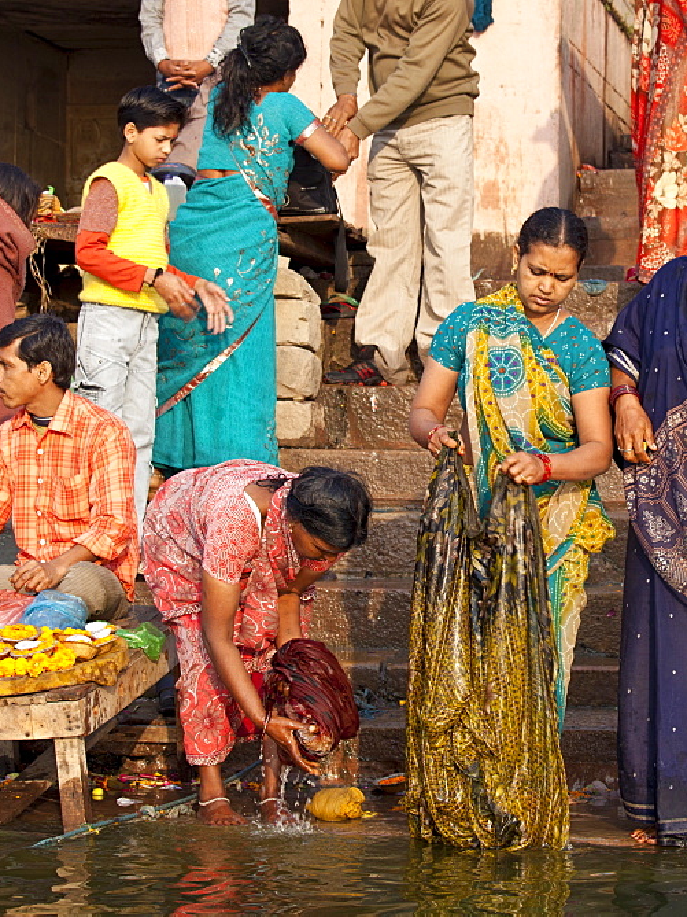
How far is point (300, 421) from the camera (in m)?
14.602
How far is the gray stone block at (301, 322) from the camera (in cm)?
1478.1
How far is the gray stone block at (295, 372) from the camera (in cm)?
1460.9
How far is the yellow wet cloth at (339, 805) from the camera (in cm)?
958.6
